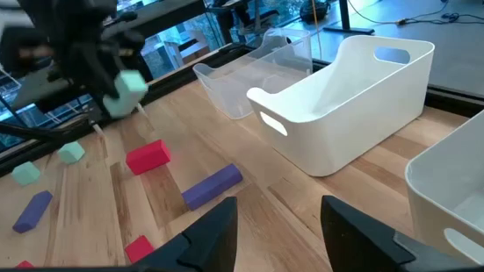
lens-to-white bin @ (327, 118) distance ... 0.270 m
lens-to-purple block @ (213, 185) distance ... 0.351 m
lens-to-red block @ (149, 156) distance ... 0.440 m
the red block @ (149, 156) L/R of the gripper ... left
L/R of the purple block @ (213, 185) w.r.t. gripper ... left
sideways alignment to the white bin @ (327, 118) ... 0.057 m right
